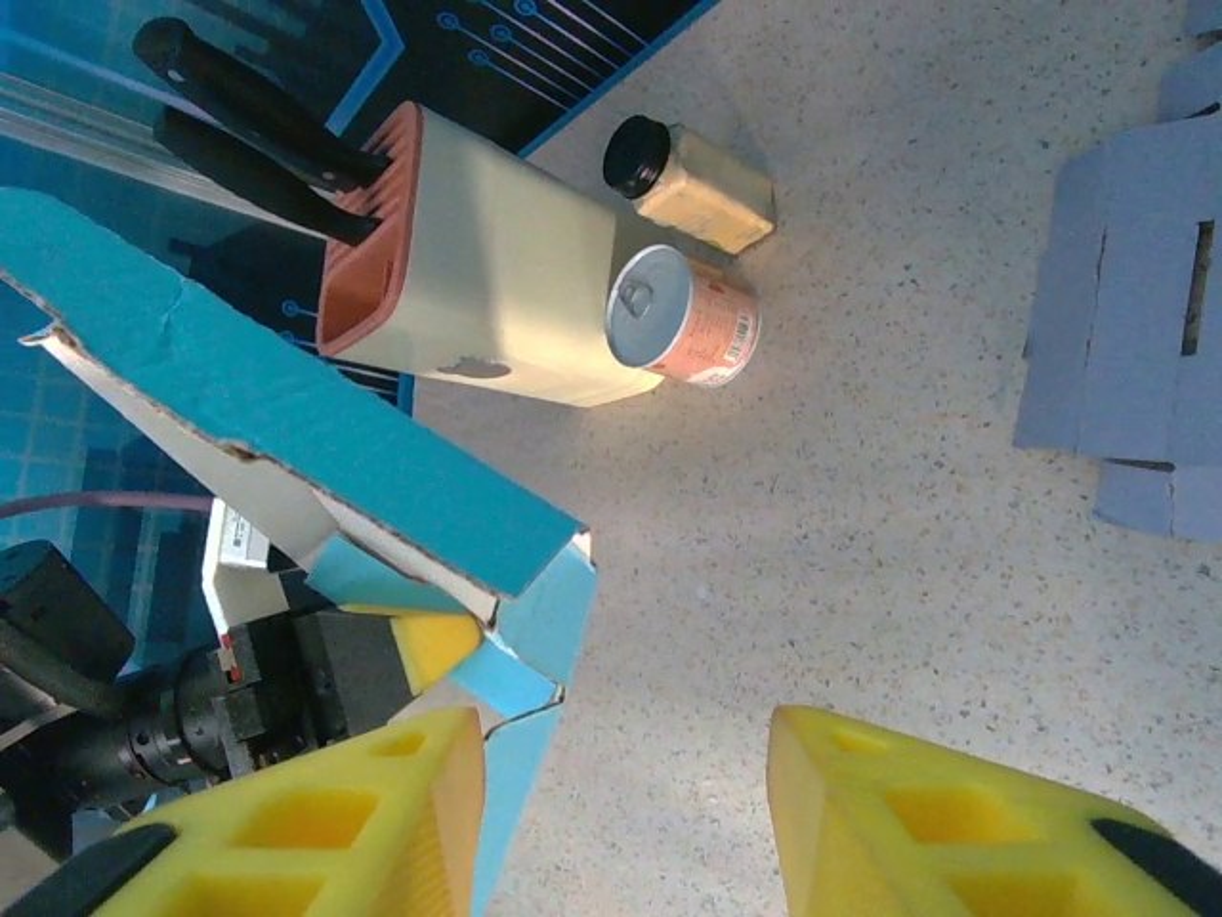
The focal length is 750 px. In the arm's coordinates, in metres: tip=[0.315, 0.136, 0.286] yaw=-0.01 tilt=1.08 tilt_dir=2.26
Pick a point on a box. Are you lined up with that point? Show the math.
Box: at (287, 411)
Spot straight below the gripper: (1221, 700)
Error right in the image ≈ -0.044 m
Error up in the image ≈ 0.050 m
Image right, in the arm's axes = (cos(yaw), sin(yaw)) = (cos(-0.01), sin(-0.01)) = (1.000, -0.010)
Image up, in the arm's axes = (-sin(yaw), cos(yaw)) = (0.010, 1.000)
Move = error right · image right + error up · image up = -0.044 · (1.000, -0.010) + 0.050 · (0.010, 1.000) = (-0.043, 0.050) m
New position = tip + move = (0.315, 0.136) + (-0.043, 0.050) = (0.272, 0.186) m
Length of the move = √((-0.043)² + 0.050²) = 0.066 m
Lined up (within 0.02 m)? 0.066 ≥ 0.02, so no
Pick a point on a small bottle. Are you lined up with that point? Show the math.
Small bottle: at (697, 182)
Spot straight below the gripper: (1221, 700)
Error right in the image ≈ -0.167 m
Error up in the image ≈ 0.274 m
Image right, in the arm's axes = (cos(yaw), sin(yaw)) = (cos(-0.01), sin(-0.01)) = (1.000, -0.010)
Image up, in the arm's axes = (-sin(yaw), cos(yaw)) = (0.010, 1.000)
Move = error right · image right + error up · image up = -0.167 · (1.000, -0.010) + 0.274 · (0.010, 1.000) = (-0.164, 0.276) m
New position = tip + move = (0.315, 0.136) + (-0.164, 0.276) = (0.151, 0.412) m
Length of the move = √((-0.164)² + 0.276²) = 0.321 m
Lined up (within 0.02 m)? 0.321 ≥ 0.02, so no
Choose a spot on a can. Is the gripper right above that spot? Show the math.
Can: at (684, 316)
Spot straight below the gripper: (1221, 700)
Error right in the image ≈ -0.193 m
Error up in the image ≈ 0.206 m
Image right, in the arm's axes = (cos(yaw), sin(yaw)) = (cos(-0.01), sin(-0.01)) = (1.000, -0.010)
Image up, in the arm's axes = (-sin(yaw), cos(yaw)) = (0.010, 1.000)
Move = error right · image right + error up · image up = -0.193 · (1.000, -0.010) + 0.206 · (0.010, 1.000) = (-0.191, 0.208) m
New position = tip + move = (0.315, 0.136) + (-0.191, 0.208) = (0.124, 0.344) m
Length of the move = √((-0.191)² + 0.208²) = 0.282 m
Lined up (within 0.02 m)? 0.282 ≥ 0.02, so no
